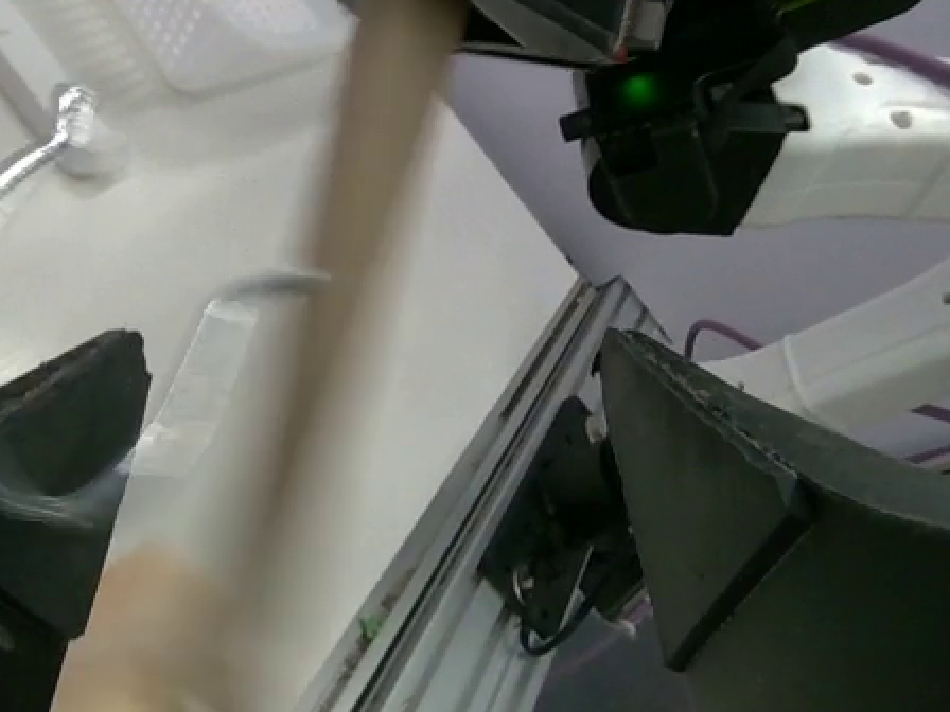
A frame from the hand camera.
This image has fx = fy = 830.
Q: Is the blurred bar at [357, 159] still farther away than 0.013 metres along the line the tool tip is pointing?
A: Yep.
